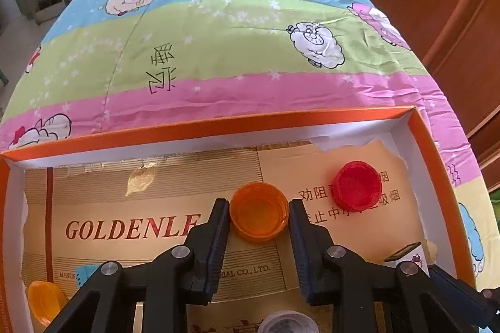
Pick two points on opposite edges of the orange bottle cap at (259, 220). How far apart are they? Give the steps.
Physical span ≈ 3.2 cm
Opposite edges: (259, 181), (259, 243)
Apparent span = 243 − 181 = 62 px
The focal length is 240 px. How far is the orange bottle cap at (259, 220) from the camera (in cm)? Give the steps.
Depth = focal length × physical span ÷ apparent span = 240 × 3.2 ÷ 62 = 12.4 cm
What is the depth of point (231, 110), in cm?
16.3
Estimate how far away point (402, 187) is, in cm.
14.3
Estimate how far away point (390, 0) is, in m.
0.551
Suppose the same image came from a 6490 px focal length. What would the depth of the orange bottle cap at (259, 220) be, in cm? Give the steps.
Depth = focal length × physical span ÷ apparent span = 6490 × 3.2 ÷ 62 = 335.0 cm
